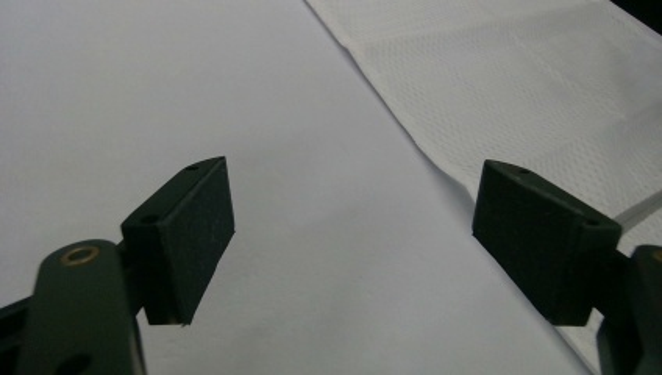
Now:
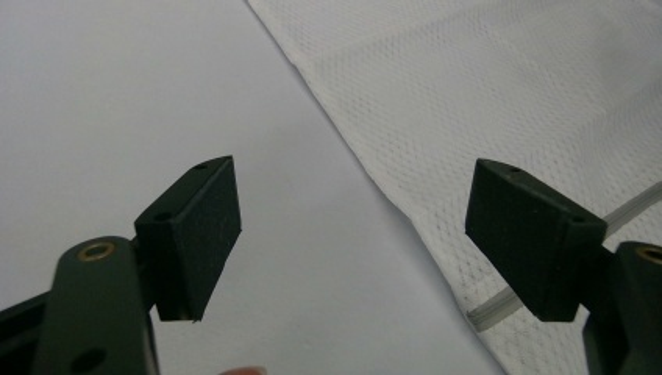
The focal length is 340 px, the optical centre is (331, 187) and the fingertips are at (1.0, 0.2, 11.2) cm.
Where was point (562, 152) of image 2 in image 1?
[588, 149]
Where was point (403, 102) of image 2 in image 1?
[446, 91]
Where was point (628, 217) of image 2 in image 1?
[647, 213]
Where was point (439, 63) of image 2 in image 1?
[475, 63]
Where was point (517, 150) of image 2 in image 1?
[549, 143]
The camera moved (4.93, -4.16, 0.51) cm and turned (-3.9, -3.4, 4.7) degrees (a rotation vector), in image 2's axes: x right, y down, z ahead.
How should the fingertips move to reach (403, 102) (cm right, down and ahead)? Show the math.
Match in image 1: (446, 91)
Lens distortion: small
Without the rotation = (446, 91) rotated by (3.9, 3.4, -4.7) degrees = (462, 53)
Shift in x = 462 − 403 = 59 px
Pixels from centre = 462 − 331 = 131 px
Depth = (focal length × move right − pixels from centre × move ahead) ÷ shift = (340 × 4.93 − 131 × 0.51) ÷ 59 = (1676.2 − 66.81) ÷ 59 = 1609.39 ÷ 59 = 27.3 cm
Right of the camera = (x − centre x) × depth ÷ focal length = (403 − 331) × 27.3 ÷ 340 = 5.8 cm
Down from the camera = (y − centre y) × depth ÷ focal length = (102 − 187) × 27.3 ÷ 340 = -6.8 cm
From the fingertips = (right, down, depth) − fingertips = (5.8, -6.8, 27.3) − (1.0, 0.2, 11.2) = (4.8, -7.0, 16.1) cm
Between the fingers? no
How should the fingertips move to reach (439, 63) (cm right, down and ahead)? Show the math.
Match in image 1: (475, 63)
Lens distortion: small
Without the rotation = (475, 63) rotated by (3.9, 3.4, -4.7) degrees = (492, 19)
Shift in x = 492 − 439 = 53 px
Pixels from centre = 492 − 331 = 161 px
Depth = (focal length × move right − pixels from centre × move ahead) ÷ shift = (340 × 4.93 − 161 × 0.51) ÷ 53 = (1676.2 − 82.11) ÷ 53 = 1594.09 ÷ 53 = 30.1 cm
Right of the camera = (x − centre x) × depth ÷ focal length = (439 − 331) × 30.1 ÷ 340 = 9.6 cm
Down from the camera = (y − centre y) × depth ÷ focal length = (63 − 187) × 30.1 ÷ 340 = -11.0 cm
From the fingertips = (right, down, depth) − fingertips = (9.6, -11.0, 30.1) − (1.0, 0.2, 11.2) = (8.6, -11.2, 18.9) cm
Between the fingers? no
